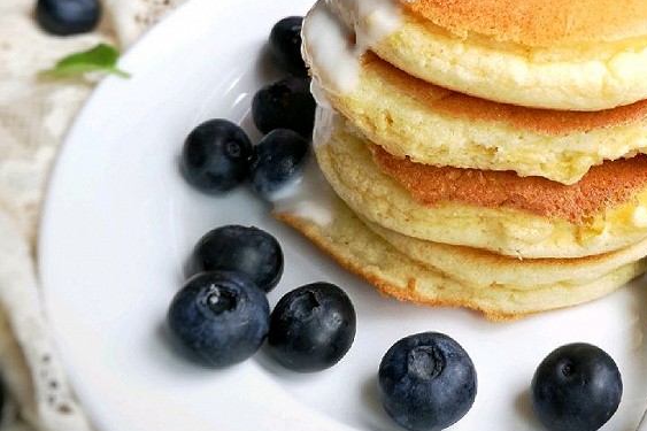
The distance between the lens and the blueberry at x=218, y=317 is 12.1 inches.
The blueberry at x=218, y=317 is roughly 0.7 inches across.
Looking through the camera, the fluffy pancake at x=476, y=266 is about 13.1 inches away.
